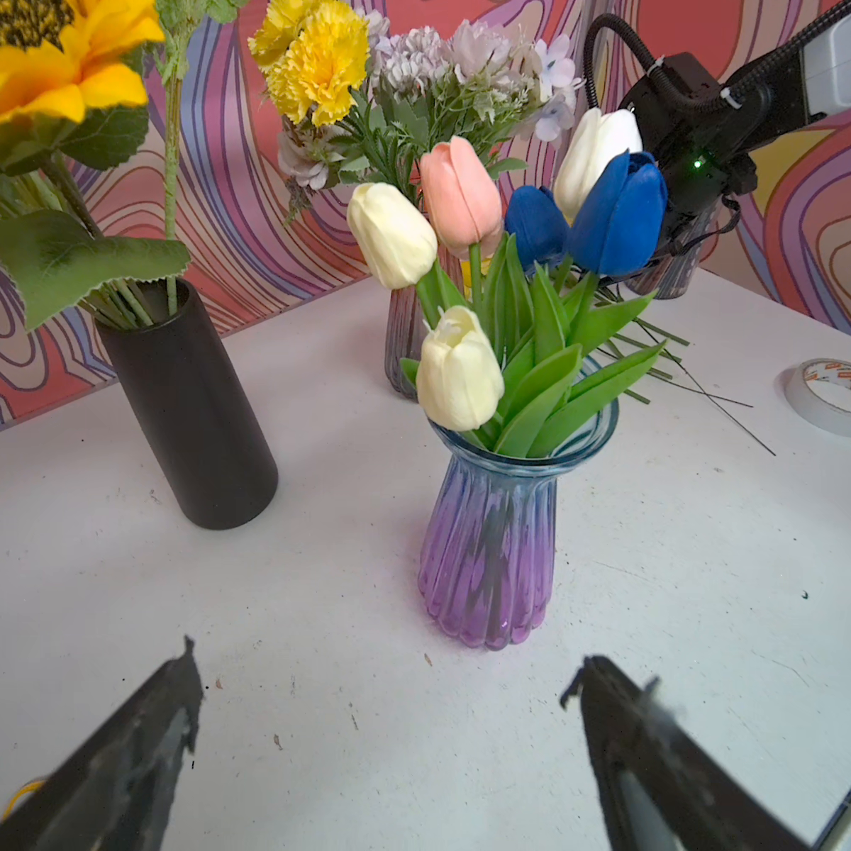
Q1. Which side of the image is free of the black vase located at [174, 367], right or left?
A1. right

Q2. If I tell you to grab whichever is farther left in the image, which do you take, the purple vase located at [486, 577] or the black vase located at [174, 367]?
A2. the black vase

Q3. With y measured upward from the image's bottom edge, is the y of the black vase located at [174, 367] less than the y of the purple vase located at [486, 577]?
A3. no

